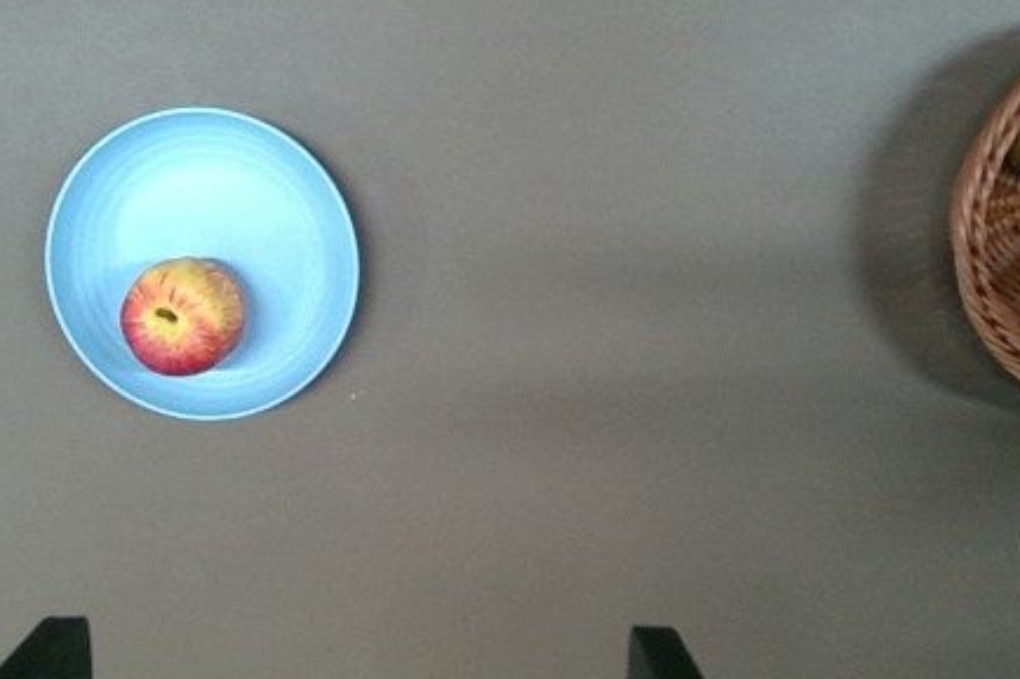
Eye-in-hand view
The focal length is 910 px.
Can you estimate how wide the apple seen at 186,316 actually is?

approximately 7.4 centimeters

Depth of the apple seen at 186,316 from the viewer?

approximately 54.0 centimeters

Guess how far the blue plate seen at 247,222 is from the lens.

approximately 58.7 centimeters

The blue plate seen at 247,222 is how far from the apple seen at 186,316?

approximately 8.2 centimeters

